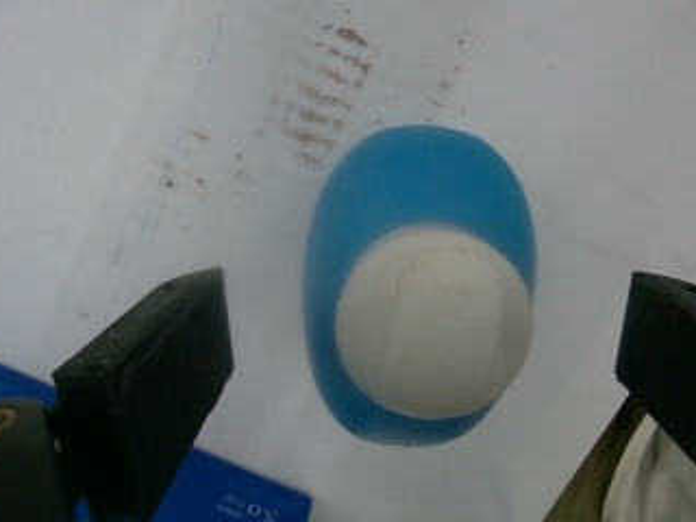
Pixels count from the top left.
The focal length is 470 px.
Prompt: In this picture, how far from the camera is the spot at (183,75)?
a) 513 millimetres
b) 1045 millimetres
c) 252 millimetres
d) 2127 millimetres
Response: c

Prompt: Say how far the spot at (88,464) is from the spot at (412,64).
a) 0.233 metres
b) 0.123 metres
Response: a

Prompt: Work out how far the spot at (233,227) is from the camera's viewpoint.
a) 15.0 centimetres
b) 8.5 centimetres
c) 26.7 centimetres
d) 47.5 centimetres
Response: c

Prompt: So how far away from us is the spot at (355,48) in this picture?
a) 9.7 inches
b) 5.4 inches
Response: a

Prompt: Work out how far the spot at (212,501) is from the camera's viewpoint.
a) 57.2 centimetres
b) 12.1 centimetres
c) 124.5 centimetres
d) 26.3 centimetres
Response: d

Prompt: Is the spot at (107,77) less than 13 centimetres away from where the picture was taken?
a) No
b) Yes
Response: a

